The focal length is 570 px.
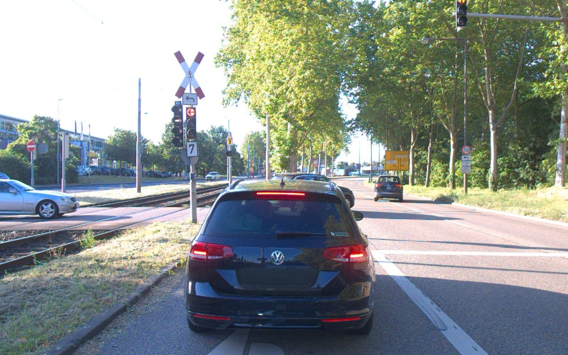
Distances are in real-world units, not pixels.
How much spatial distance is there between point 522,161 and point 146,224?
41.6 meters

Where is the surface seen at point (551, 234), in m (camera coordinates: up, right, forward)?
(-1.50, 7.40, 15.61)

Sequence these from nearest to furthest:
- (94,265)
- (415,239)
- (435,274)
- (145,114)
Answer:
1. (94,265)
2. (435,274)
3. (415,239)
4. (145,114)

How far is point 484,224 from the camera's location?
18.6 metres

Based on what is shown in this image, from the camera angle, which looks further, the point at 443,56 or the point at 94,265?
the point at 443,56

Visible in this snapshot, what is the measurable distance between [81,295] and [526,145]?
49.7 metres

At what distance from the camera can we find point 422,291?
7.66m

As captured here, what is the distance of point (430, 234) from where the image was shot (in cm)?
1498

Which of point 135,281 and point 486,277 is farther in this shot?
point 486,277

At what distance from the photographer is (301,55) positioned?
34.4 meters

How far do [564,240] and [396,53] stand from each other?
3534 cm

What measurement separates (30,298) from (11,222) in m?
13.0

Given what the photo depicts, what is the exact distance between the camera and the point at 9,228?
16.3 metres

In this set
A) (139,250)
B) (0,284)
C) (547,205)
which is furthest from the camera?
(547,205)

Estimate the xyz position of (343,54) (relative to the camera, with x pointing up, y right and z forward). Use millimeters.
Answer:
(8139, 4165, 39869)

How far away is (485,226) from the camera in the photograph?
17837 millimetres

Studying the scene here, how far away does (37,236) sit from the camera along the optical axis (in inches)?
597

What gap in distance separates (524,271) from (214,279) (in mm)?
6459

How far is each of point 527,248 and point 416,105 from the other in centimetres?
5207

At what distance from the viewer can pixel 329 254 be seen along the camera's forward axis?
471 centimetres

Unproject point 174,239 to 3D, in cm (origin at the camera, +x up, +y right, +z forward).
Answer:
(-124, -227, 1207)

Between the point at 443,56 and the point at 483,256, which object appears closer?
the point at 483,256

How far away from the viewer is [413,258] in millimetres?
10643
